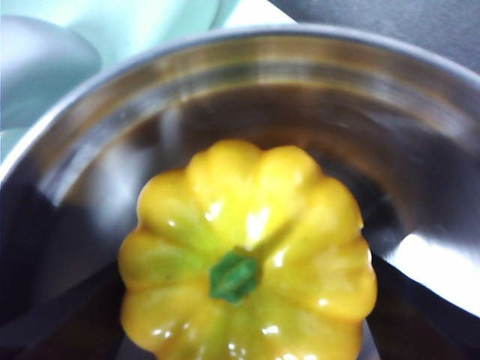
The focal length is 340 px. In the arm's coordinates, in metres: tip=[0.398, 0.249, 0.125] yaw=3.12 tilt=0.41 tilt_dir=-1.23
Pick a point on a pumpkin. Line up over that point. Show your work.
Pumpkin: pixel (247, 262)
Where the gripper would land: (248, 260)
Gap right in the image ≈ 0.005 m
Gap up in the image ≈ 0.008 m
Image right, in the arm's axes = (cos(yaw), sin(yaw)) = (cos(3.12), sin(3.12)) = (-1.000, 0.022)
Image up, in the arm's axes = (-sin(yaw), cos(yaw)) = (-0.022, -1.000)
Move = gap right × image right + gap up × image up = 0.005 × (-1.000, 0.022) + 0.008 × (-0.022, -1.000) = (-0.005, -0.008) m
Target = tip + move = (0.398, 0.249) + (-0.005, -0.008) = (0.393, 0.241) m
Length of the move = √((-0.005)² + (-0.008)²) = 0.009 m
Lined up before moving (within 0.02 m)? 0.009 < 0.02, so yes
